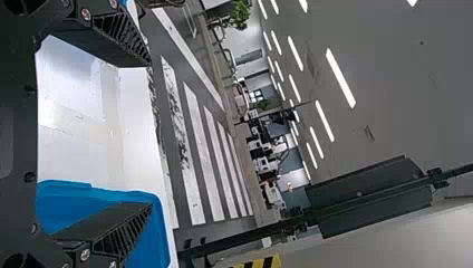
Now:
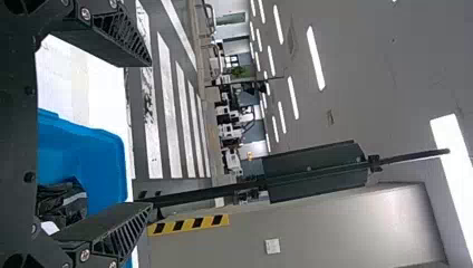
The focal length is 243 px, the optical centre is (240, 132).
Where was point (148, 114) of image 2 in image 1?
[184, 160]
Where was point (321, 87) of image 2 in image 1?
[352, 104]
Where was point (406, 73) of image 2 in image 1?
[447, 73]
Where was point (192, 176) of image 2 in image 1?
[235, 217]
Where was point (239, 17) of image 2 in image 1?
[256, 54]
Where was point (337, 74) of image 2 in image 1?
[367, 88]
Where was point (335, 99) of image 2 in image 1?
[370, 115]
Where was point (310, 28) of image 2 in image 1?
[328, 49]
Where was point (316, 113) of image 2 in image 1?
[352, 132]
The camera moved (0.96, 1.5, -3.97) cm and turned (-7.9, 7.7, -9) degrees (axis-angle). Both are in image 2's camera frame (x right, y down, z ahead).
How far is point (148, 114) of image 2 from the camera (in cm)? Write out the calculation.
Match in image 1: (184, 160)
Lens distortion: small
Without the rotation = (184, 160) rotated by (7.9, -7.7, 9) degrees = (147, 115)
Disparity in x = 147 − 148 = -1 px, too small to triangulate
Depth by eye ≈ 283.9 cm
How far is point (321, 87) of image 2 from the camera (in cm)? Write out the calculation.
Match in image 1: (352, 104)
Lens distortion: small
Without the rotation = (352, 104) rotated by (7.9, -7.7, 9) degrees = (322, 87)
Disparity in x = 322 − 321 = 1 px, too small to triangulate
Depth by eye ≈ 459.4 cm
